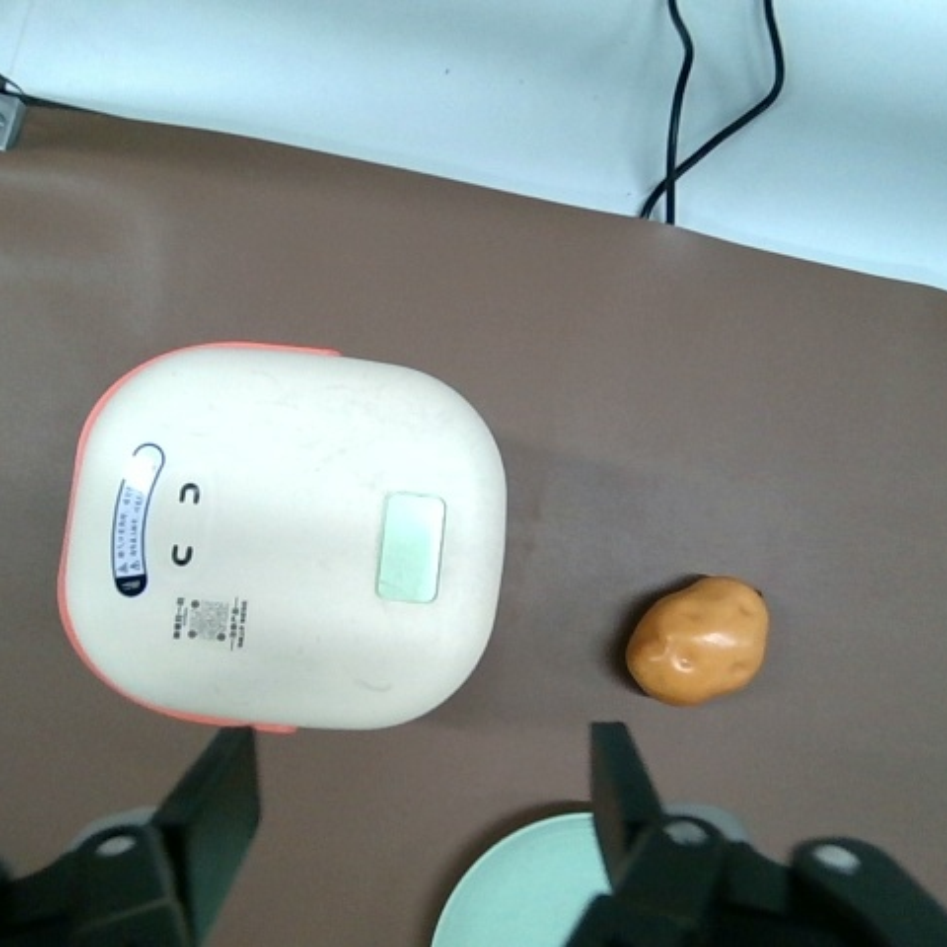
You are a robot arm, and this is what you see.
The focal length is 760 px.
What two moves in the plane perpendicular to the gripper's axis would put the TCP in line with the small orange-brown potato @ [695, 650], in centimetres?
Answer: right: 13.6 cm / down: 8.7 cm
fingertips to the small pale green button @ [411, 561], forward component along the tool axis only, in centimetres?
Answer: ~16.5 cm
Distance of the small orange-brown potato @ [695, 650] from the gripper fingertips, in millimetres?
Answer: ~327 mm
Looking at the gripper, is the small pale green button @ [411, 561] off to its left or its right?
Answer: left
